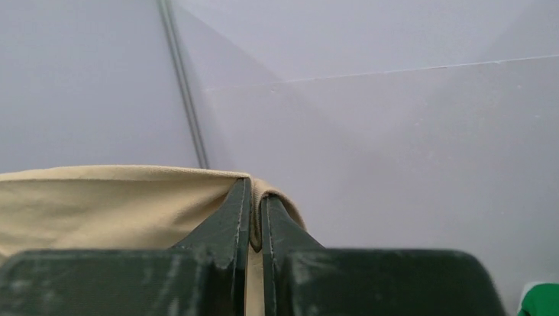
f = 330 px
Relative to the camera, pixel (241, 187) sits at a depth of 14.1 cm.
The straight-line distance between pixel (453, 235) and pixel (437, 184) is 13.6 cm.
Pixel (281, 1) has a depth from the camera of 84.6 cm.
In this image, the depth of pixel (437, 184) is roughly 78.9 cm.
In this photo, of pixel (453, 235) and pixel (182, 214), the one closer to the camera is pixel (182, 214).
In camera coordinates, pixel (106, 18) has a depth of 94.9 cm.
The scene depth at pixel (363, 214) is 92.9 cm.
